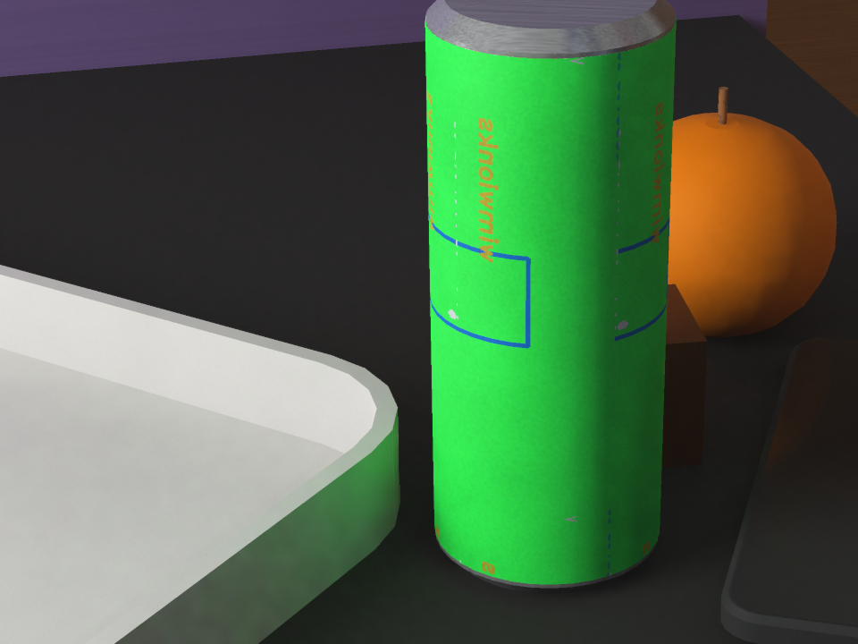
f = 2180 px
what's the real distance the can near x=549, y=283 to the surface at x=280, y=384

About 11.9 centimetres.

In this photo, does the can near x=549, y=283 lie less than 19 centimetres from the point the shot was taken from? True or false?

False.

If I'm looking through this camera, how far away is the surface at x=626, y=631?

About 48.4 centimetres.

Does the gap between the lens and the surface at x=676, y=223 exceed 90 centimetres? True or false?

False.

